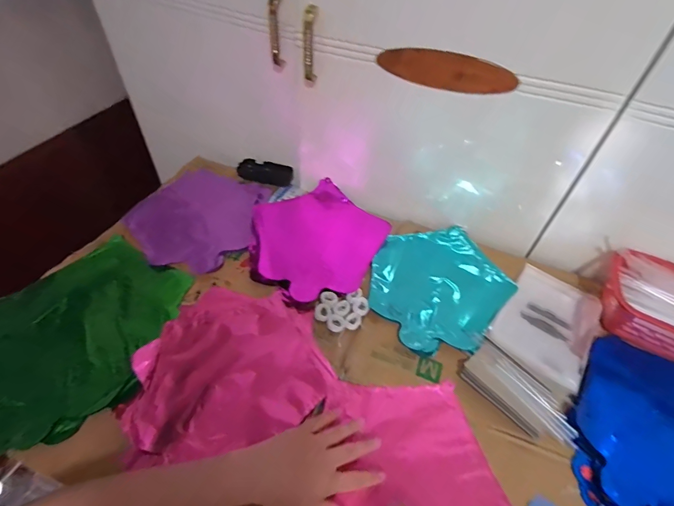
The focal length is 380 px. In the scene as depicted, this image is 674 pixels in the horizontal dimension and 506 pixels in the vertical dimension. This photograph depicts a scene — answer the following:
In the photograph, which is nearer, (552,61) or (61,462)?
(61,462)

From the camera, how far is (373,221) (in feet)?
2.518

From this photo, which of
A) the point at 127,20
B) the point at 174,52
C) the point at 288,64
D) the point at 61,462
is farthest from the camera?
the point at 174,52

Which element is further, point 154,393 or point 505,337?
point 505,337

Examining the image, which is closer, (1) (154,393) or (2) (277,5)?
(1) (154,393)

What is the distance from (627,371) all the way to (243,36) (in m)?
1.091

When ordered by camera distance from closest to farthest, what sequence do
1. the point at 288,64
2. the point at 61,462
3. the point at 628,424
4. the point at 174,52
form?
1. the point at 61,462
2. the point at 628,424
3. the point at 288,64
4. the point at 174,52

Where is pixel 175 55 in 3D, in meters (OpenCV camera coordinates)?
(-0.387, -0.474, 0.913)

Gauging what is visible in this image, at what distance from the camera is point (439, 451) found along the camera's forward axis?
452 mm

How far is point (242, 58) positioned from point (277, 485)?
1.025m

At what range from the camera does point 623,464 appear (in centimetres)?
45.1

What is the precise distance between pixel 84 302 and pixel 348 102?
1.673ft

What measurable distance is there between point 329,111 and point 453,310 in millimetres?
385

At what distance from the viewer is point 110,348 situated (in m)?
0.505

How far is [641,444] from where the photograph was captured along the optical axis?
46.9 cm

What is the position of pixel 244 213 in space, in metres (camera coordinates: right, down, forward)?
(-0.175, -0.075, 0.724)

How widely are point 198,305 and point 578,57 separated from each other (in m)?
0.683

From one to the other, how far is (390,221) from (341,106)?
0.239 m

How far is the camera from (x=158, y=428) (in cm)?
44.8

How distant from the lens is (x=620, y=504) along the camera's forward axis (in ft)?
1.384

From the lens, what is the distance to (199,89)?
3.294 feet

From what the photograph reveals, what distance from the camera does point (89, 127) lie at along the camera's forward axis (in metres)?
0.924

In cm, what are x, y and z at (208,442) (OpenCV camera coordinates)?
(-14.9, 22.0, 44.2)
